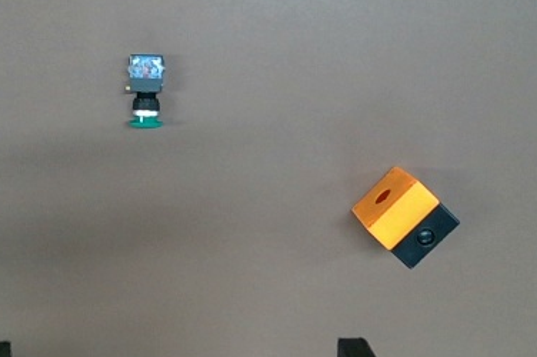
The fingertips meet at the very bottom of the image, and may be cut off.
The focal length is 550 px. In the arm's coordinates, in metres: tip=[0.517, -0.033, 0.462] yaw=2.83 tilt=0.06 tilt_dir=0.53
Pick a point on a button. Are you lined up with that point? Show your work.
Button: pixel (144, 90)
Going straight down, the gripper lands at: (215, 131)
Offset right in the picture: about -0.074 m
Offset up in the picture: about 0.049 m
Picture right, in the arm's axes = (cos(yaw), sin(yaw)) = (cos(2.83), sin(2.83)) = (-0.952, 0.307)
Picture up, in the arm's axes = (-sin(yaw), cos(yaw)) = (-0.307, -0.952)
Move = offset right * picture right + offset up * picture up = -0.074 * (-0.952, 0.307) + 0.049 * (-0.307, -0.952) = (0.055, -0.069) m
Target = tip + move = (0.517, -0.033) + (0.055, -0.069) = (0.572, -0.102) m
Distance to move = sqrt(0.055^2 + (-0.069)^2) = 0.088 m
Lined up (within 0.02 m)? 0.088 >= 0.02, so no
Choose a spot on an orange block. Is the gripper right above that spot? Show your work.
Orange block: pixel (403, 216)
Going straight down, the gripper lands at: (215, 131)
Offset right in the picture: about 0.191 m
Offset up in the picture: about -0.079 m
Picture right, in the arm's axes = (cos(yaw), sin(yaw)) = (cos(2.83), sin(2.83)) = (-0.952, 0.307)
Picture up, in the arm's axes = (-sin(yaw), cos(yaw)) = (-0.307, -0.952)
Move = offset right * picture right + offset up * picture up = 0.191 * (-0.952, 0.307) + (-0.079) * (-0.307, -0.952) = (-0.158, 0.134) m
Target = tip + move = (0.517, -0.033) + (-0.158, 0.134) = (0.359, 0.101) m
Distance to move = sqrt((-0.158)^2 + 0.134^2) = 0.207 m
Lined up (within 0.02 m)? 0.207 >= 0.02, so no
